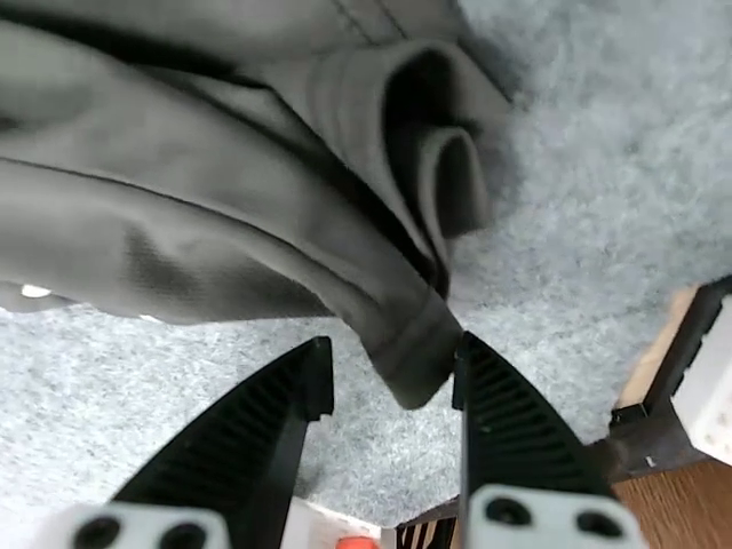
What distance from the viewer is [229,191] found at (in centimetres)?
12.2

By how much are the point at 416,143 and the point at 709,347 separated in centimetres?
11.5

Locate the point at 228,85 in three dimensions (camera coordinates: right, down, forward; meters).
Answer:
(-0.030, -0.044, 0.124)

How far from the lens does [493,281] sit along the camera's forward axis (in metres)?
0.167

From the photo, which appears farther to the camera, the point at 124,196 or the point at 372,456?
the point at 372,456

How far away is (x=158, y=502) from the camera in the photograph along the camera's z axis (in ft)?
0.255

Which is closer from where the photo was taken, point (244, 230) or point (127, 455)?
point (244, 230)

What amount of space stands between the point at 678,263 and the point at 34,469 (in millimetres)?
283

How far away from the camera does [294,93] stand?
0.124 m

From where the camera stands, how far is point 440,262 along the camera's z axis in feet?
0.442

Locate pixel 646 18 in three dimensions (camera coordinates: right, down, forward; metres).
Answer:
(0.068, -0.058, 0.120)

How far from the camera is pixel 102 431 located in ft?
0.731

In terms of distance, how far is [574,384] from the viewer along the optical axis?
190 millimetres

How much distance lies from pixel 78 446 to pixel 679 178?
9.91 inches

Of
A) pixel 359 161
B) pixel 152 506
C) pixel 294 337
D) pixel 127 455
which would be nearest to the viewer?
pixel 152 506

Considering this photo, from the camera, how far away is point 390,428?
0.204m

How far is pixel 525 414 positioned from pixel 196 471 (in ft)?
0.198

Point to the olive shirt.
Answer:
[412, 355]
